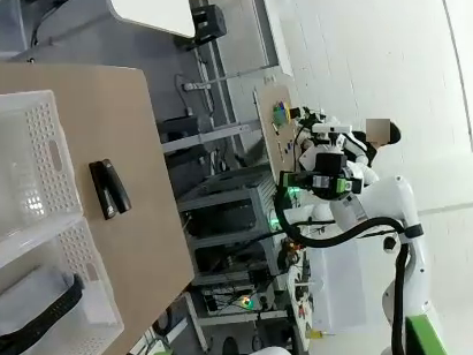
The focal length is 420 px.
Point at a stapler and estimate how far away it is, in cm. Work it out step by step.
Pixel: (109, 188)
Edge pixels: (100, 160), (117, 212)
Size in pixels = √((117 − 100)² + (212 − 160)²) = 55 px
Actual size ≈ 10.8 cm
Distance from the camera = focal length × actual size ÷ size in pixels = 420 × 10.8 ÷ 55 = 82.5 cm
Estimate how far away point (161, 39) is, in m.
2.865
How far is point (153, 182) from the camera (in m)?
0.997
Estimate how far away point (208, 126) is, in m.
3.424
